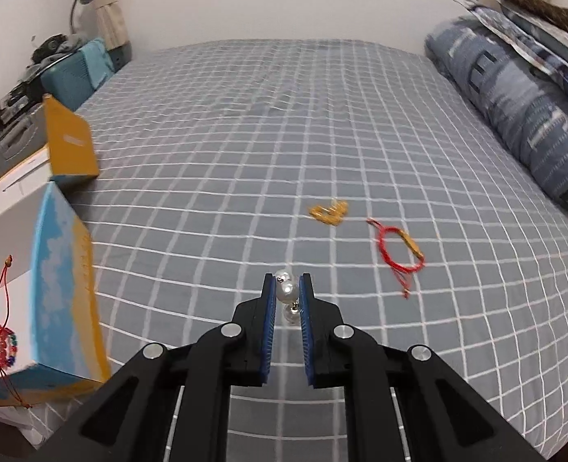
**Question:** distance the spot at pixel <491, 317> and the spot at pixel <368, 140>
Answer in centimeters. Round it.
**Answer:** 38 centimeters

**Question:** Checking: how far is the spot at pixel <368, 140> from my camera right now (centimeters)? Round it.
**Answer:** 45 centimeters

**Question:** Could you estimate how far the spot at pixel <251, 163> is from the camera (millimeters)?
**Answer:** 401 millimeters

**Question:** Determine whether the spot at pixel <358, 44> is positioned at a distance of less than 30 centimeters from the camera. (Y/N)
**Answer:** N

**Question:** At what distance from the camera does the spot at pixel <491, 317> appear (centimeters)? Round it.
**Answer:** 22 centimeters

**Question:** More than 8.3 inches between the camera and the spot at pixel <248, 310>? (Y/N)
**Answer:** N

